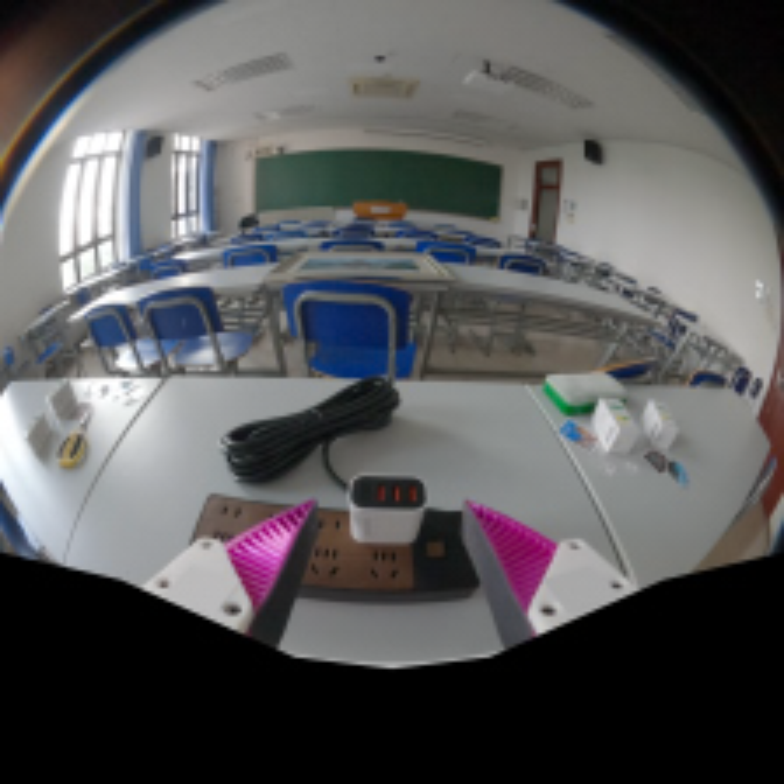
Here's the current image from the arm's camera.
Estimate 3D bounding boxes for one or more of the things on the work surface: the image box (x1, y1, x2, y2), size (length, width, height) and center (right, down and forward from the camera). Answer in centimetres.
coiled black cable: [220, 378, 399, 486], [19.3, 7.1, 4.9], [-8.0, 4.5, 31.1] cm

